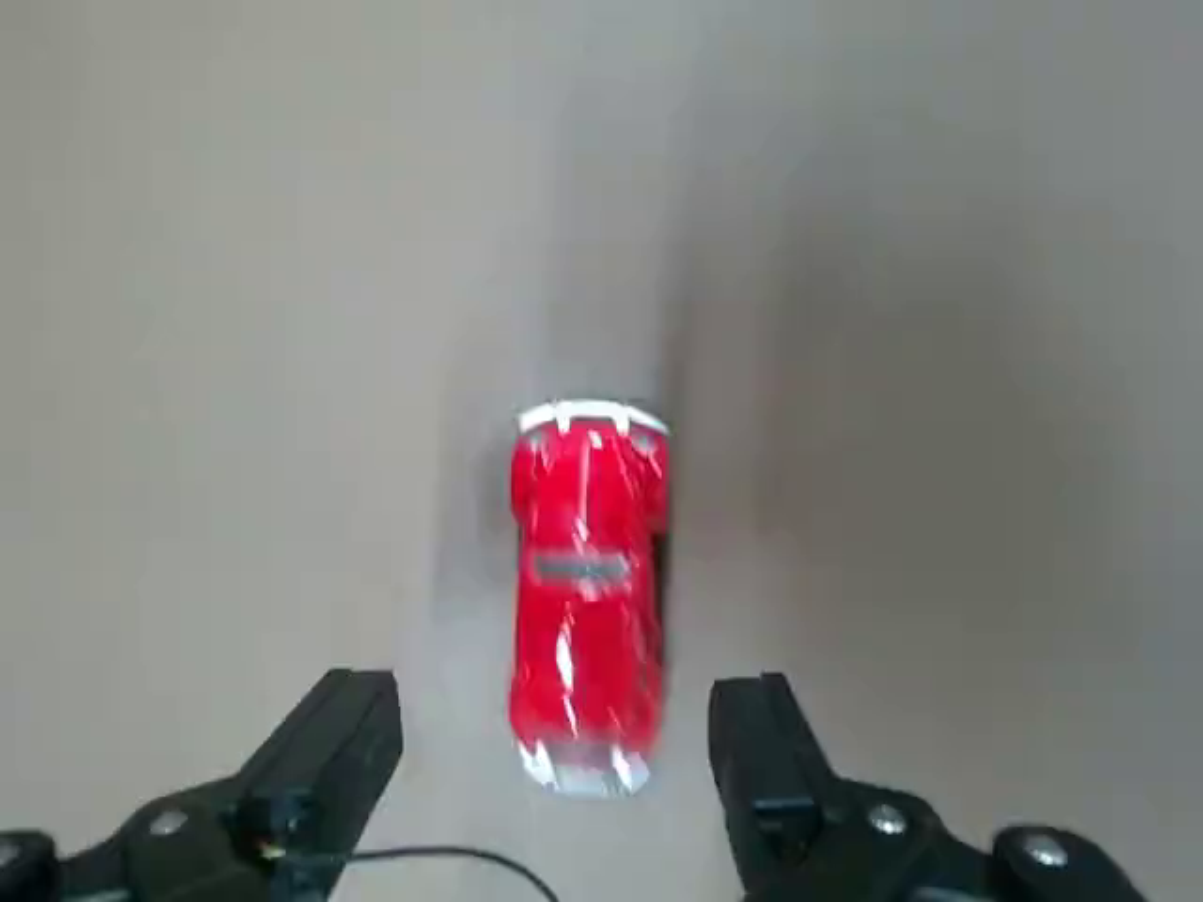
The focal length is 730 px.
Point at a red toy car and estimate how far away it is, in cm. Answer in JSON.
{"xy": [591, 459], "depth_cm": 19.6}
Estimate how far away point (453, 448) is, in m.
0.221
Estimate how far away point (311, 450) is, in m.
0.226
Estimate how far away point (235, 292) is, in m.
0.223
